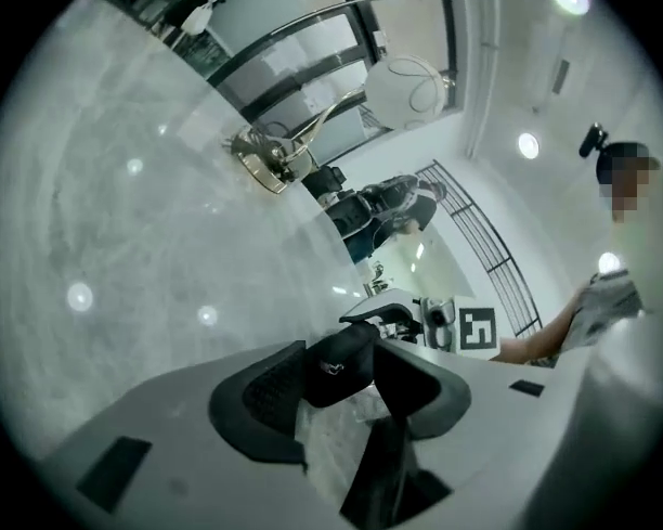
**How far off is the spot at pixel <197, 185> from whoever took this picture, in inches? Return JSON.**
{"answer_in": 4.7}

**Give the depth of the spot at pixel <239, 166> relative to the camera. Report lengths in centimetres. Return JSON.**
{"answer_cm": 20.6}

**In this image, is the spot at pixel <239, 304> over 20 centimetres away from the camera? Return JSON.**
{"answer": false}

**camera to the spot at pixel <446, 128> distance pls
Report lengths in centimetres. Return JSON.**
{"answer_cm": 256.2}

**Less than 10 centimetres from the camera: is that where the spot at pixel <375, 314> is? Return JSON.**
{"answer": false}

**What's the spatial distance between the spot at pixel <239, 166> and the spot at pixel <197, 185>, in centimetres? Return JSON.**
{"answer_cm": 11.4}

